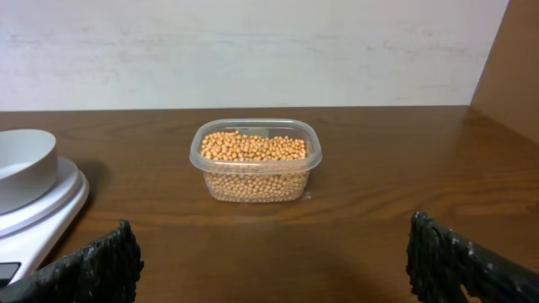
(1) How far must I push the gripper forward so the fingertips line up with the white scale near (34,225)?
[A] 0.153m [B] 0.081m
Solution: [A]
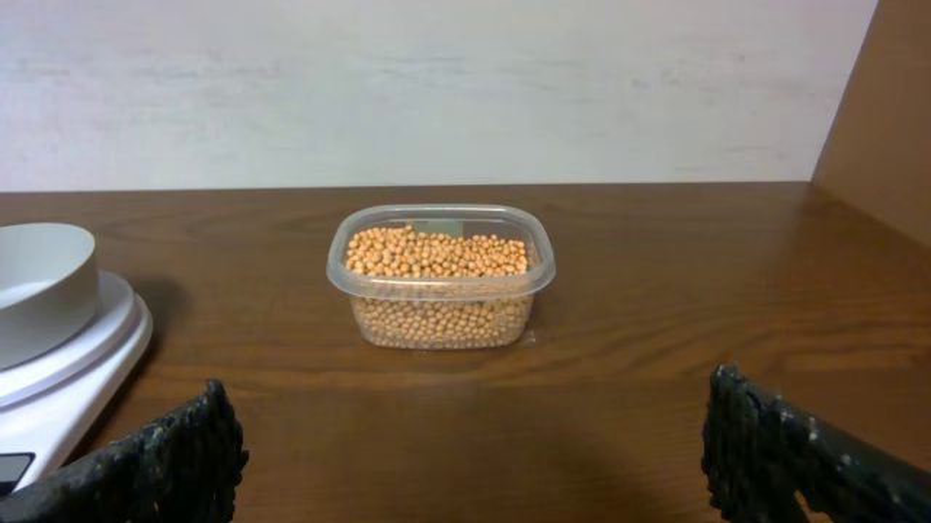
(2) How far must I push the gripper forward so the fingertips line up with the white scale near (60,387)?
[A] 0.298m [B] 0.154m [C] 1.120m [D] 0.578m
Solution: [B]
